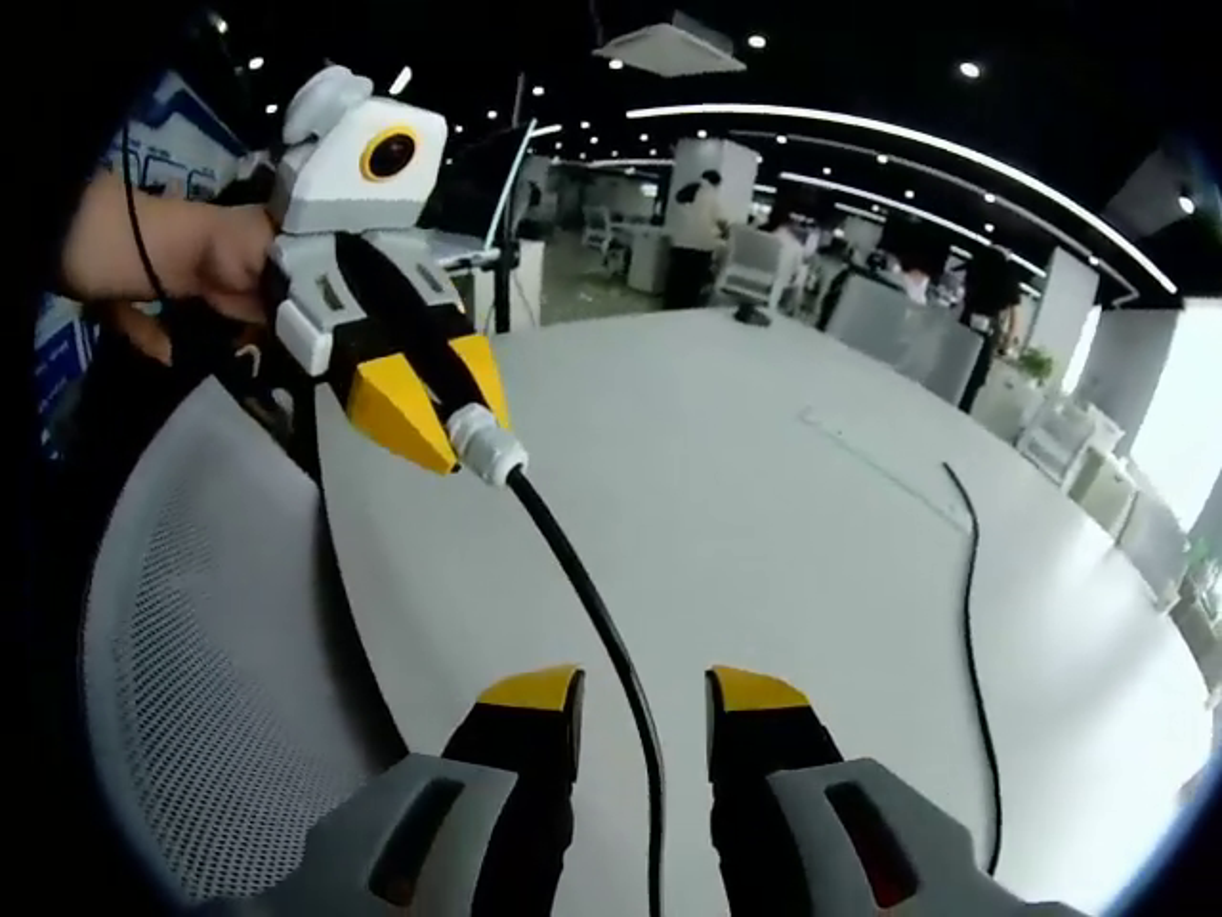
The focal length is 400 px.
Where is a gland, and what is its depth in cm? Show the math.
Pixel: (491, 455)
Endpoints: (463, 468), (503, 428)
Apparent size = √((503 - 463)² + (468 - 428)²) = 57 px
Actual size ≈ 1.7 cm
Depth = focal length · actual size / apparent size = 400 · 1.7 / 57 = 11.9 cm
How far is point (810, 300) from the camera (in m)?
4.26
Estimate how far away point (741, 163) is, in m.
4.38
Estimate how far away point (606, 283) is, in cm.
431.0
